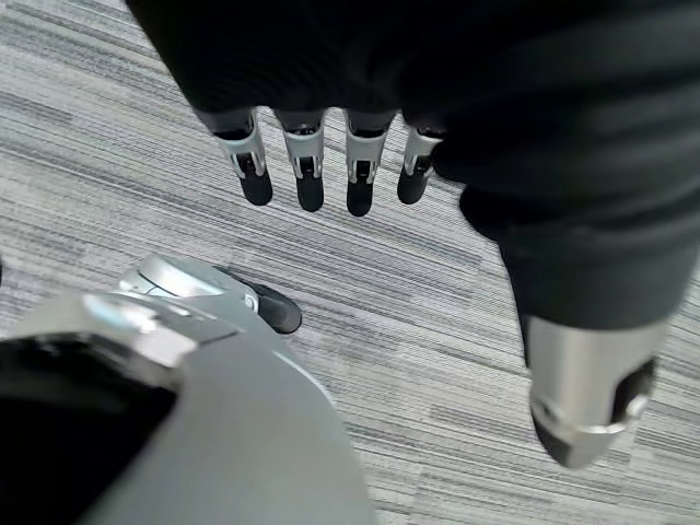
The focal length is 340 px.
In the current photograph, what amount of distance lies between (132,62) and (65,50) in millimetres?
103

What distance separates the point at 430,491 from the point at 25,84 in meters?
0.91

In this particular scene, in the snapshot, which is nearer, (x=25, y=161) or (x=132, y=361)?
(x=132, y=361)

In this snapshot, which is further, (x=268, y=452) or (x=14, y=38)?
(x=14, y=38)

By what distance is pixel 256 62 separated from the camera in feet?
0.23

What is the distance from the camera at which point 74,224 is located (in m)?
0.53

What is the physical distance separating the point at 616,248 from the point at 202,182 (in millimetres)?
584

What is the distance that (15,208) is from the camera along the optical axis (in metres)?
0.52

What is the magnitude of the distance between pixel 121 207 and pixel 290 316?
31.2 centimetres

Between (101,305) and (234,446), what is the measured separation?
11.2cm

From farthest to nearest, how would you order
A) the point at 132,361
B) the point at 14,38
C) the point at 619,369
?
the point at 14,38, the point at 132,361, the point at 619,369

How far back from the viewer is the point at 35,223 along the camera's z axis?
52.9 cm

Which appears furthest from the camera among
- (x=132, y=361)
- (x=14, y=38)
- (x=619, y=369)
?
(x=14, y=38)

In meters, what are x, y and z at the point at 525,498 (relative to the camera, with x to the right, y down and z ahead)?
(0.308, 0.398, 0.629)

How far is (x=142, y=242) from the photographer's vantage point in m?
0.54

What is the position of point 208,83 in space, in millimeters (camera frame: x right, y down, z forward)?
(-34, -45, 78)

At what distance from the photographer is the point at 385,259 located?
58.5 cm

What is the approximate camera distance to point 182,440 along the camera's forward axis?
114 millimetres

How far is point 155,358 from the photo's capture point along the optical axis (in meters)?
0.14

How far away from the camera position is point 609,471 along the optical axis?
2.147 ft

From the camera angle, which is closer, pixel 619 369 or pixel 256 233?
pixel 619 369

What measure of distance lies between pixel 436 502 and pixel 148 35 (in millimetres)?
717

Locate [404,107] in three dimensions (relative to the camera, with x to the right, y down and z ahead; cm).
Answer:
(0.9, -3.3, 6.5)
